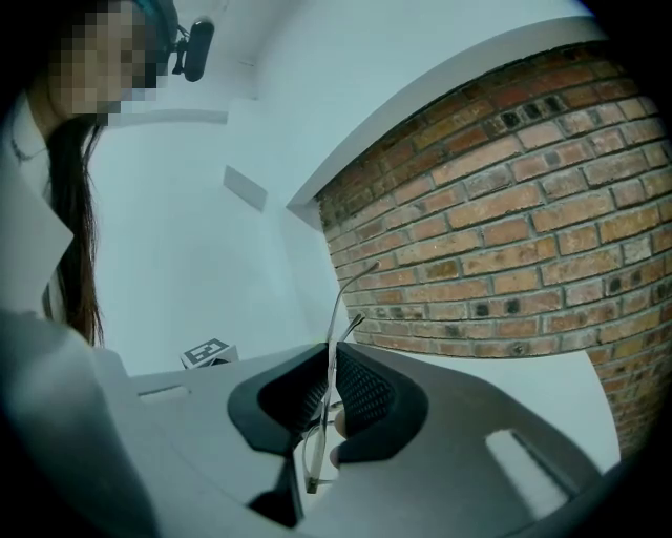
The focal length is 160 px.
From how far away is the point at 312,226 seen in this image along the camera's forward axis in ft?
2.300

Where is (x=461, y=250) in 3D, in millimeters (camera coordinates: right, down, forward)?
(312, -40, 334)

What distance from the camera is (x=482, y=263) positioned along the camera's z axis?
0.300 meters

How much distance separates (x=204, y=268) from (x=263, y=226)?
0.291 metres

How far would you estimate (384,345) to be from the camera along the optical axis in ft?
1.861

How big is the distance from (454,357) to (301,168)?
2.559ft

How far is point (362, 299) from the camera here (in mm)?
615

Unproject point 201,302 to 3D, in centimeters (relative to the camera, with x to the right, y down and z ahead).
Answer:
(-50.3, 13.3, 47.7)

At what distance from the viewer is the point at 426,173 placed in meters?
0.357

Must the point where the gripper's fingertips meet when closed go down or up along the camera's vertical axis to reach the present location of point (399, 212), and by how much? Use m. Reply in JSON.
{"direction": "up", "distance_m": 0.214}

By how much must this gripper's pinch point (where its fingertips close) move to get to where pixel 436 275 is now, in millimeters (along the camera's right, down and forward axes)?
(282, -27, 286)

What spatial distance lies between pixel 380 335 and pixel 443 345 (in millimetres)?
238

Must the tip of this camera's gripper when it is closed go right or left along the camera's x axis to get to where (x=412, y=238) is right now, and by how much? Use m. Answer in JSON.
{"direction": "right", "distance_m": 0.226}

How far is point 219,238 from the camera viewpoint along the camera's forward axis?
21.38 inches

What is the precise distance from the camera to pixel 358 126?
313 millimetres

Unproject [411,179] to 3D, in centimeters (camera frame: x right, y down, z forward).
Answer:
(21.3, -24.9, 39.2)

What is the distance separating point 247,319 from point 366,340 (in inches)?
19.58

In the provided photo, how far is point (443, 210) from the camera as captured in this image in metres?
0.350

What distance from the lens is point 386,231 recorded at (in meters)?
0.486

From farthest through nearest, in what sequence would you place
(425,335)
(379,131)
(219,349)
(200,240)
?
(200,240) → (425,335) → (379,131) → (219,349)

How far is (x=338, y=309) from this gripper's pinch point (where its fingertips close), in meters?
0.609

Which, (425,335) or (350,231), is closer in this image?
(425,335)

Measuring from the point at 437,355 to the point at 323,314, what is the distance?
18.06 inches

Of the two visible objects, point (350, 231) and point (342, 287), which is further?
point (342, 287)

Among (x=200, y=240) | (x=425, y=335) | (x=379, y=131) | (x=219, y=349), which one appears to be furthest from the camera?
(x=200, y=240)

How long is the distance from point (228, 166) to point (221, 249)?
356 millimetres

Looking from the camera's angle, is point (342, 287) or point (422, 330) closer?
point (422, 330)
